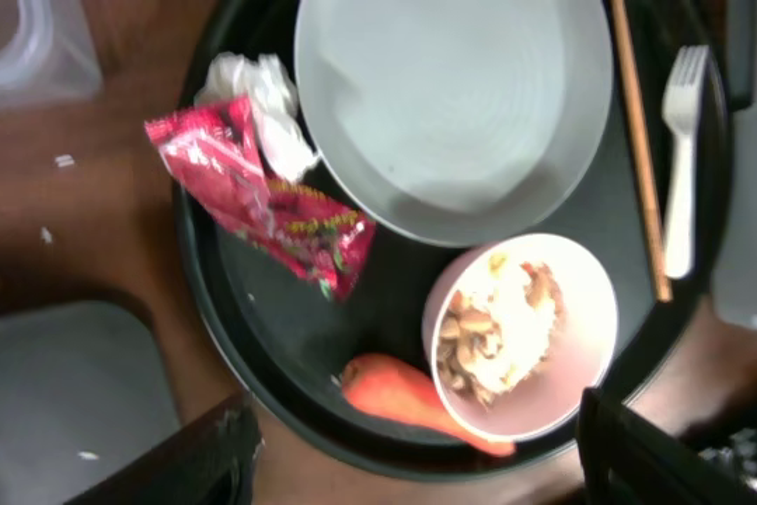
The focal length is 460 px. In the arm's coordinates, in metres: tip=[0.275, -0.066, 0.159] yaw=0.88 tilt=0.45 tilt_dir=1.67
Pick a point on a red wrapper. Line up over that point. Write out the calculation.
Red wrapper: at (316, 233)
Where the gripper would land: (329, 278)
Offset right in the image ≈ -0.005 m
Offset up in the image ≈ 0.022 m
Image right, in the arm's axes = (cos(yaw), sin(yaw)) = (cos(0.88), sin(0.88)) = (0.637, 0.771)
Image up, in the arm's axes = (-sin(yaw), cos(yaw)) = (-0.771, 0.637)
Move = offset right · image right + offset up · image up = -0.005 · (0.637, 0.771) + 0.022 · (-0.771, 0.637) = (-0.020, 0.010) m
Goal = tip + move = (0.275, -0.066) + (-0.020, 0.010) = (0.255, -0.056) m
Distance to move = √((-0.020)² + 0.010²) = 0.022 m
Lined up before moving (within 0.02 m)? 0.022 ≥ 0.02, so no
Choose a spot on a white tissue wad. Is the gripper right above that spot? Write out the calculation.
White tissue wad: at (241, 76)
Where the gripper would land: (329, 278)
Offset right in the image ≈ -0.037 m
Offset up in the image ≈ 0.092 m
Image right, in the arm's axes = (cos(yaw), sin(yaw)) = (cos(0.88), sin(0.88)) = (0.637, 0.771)
Image up, in the arm's axes = (-sin(yaw), cos(yaw)) = (-0.771, 0.637)
Move = offset right · image right + offset up · image up = -0.037 · (0.637, 0.771) + 0.092 · (-0.771, 0.637) = (-0.095, 0.030) m
Goal = tip + move = (0.275, -0.066) + (-0.095, 0.030) = (0.180, -0.036) m
Distance to move = √((-0.095)² + 0.030²) = 0.100 m
Lined up (within 0.02 m)? 0.100 ≥ 0.02, so no
